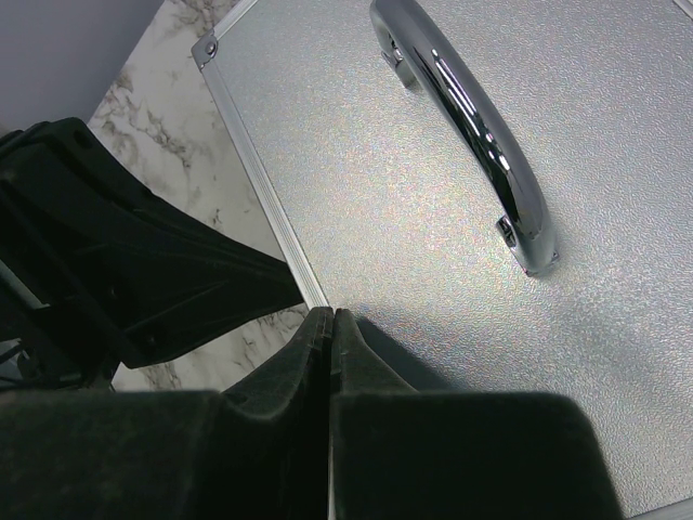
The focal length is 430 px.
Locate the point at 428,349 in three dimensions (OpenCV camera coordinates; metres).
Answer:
(0.026, 0.028, 0.140)

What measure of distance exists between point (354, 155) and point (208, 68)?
9.2cm

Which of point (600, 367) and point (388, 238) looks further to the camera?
point (388, 238)

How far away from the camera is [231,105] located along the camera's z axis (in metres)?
0.190

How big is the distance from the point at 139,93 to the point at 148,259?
1.290 feet

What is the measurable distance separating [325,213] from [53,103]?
0.532m

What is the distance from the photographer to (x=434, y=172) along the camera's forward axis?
5.76 inches

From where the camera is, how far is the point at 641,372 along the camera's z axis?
112mm

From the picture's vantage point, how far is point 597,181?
0.122 metres

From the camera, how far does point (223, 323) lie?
196mm

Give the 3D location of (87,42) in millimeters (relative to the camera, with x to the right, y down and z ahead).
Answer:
(-310, -260, 495)

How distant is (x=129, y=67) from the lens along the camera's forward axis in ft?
1.598

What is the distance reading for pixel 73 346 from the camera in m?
0.168

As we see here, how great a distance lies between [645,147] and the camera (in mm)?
117

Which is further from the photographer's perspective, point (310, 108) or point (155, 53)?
point (155, 53)

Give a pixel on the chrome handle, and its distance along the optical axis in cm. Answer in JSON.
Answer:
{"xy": [476, 130], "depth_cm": 9.2}

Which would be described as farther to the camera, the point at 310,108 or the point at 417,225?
the point at 310,108

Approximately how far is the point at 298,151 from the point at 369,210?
0.139 feet
